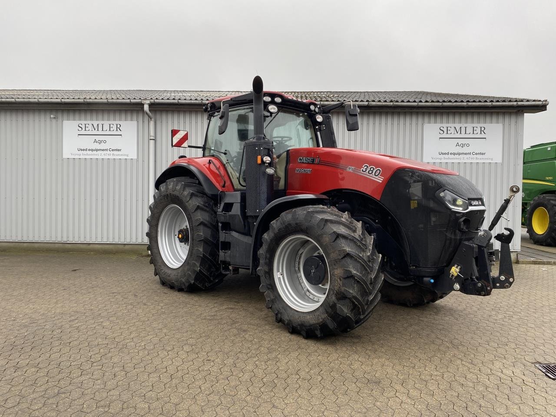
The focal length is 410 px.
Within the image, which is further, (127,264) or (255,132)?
(127,264)

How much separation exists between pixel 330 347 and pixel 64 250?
7.24m

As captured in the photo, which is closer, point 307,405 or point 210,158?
point 307,405

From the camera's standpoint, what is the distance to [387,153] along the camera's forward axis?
8.68m

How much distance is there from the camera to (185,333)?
384cm

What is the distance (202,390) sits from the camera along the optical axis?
278 cm

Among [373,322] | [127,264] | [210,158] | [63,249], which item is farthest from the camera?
[63,249]

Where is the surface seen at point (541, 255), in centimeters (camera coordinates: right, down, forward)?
(604, 108, 938)

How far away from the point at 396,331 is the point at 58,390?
2.94m

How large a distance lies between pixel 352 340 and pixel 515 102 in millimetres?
6760

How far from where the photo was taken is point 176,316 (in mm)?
4332

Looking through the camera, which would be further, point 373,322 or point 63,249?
point 63,249

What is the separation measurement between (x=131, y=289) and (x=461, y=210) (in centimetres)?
420

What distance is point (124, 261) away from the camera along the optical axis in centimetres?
773

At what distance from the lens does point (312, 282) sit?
3766 mm

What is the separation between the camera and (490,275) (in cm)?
348

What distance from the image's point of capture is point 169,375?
9.81 feet

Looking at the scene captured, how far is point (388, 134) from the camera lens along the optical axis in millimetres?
8633

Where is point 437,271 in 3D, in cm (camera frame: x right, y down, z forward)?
(141, 56, 363)

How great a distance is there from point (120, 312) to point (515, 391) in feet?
12.3

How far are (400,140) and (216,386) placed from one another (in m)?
7.05

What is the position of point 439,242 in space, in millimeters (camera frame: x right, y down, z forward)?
(1405, 292, 3561)

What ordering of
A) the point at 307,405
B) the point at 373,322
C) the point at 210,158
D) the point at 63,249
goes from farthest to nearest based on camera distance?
the point at 63,249
the point at 210,158
the point at 373,322
the point at 307,405
